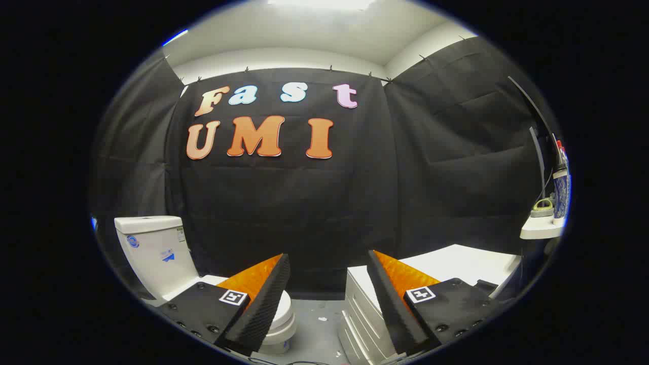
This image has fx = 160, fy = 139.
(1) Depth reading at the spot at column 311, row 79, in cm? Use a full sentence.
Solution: From where the picture was taken, the spot at column 311, row 79 is about 114 centimetres away.
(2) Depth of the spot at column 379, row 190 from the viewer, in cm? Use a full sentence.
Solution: From the viewpoint of this photo, the spot at column 379, row 190 is 115 centimetres away.
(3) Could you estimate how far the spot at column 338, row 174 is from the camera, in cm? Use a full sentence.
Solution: The distance between the camera and the spot at column 338, row 174 comes out to 114 centimetres.
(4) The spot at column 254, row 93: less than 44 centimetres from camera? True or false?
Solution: false
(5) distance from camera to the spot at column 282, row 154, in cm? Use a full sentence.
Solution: In camera coordinates, the spot at column 282, row 154 has a depth of 108 centimetres.
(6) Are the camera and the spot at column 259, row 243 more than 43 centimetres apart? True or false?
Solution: true
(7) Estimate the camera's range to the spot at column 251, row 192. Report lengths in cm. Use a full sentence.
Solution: The camera is separated from the spot at column 251, row 192 by 104 centimetres.
